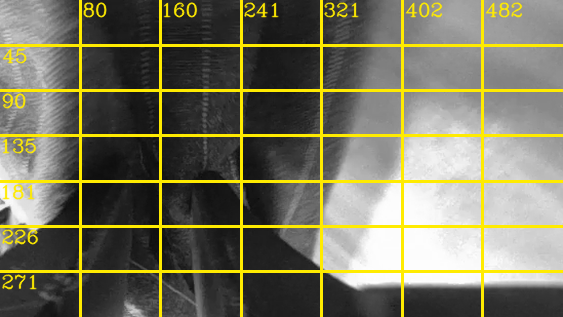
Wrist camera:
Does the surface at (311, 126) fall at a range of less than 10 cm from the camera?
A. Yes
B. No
B. No
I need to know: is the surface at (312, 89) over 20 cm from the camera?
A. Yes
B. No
B. No
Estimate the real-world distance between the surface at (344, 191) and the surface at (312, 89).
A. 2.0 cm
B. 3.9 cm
B. 3.9 cm
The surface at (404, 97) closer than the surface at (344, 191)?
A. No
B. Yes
B. Yes
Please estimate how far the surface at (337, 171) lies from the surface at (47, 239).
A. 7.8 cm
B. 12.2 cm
A. 7.8 cm
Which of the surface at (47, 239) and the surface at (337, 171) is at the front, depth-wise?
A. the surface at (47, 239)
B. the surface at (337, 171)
A. the surface at (47, 239)
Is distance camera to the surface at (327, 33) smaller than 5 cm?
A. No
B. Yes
A. No
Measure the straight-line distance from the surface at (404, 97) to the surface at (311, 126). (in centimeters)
2.1 cm.
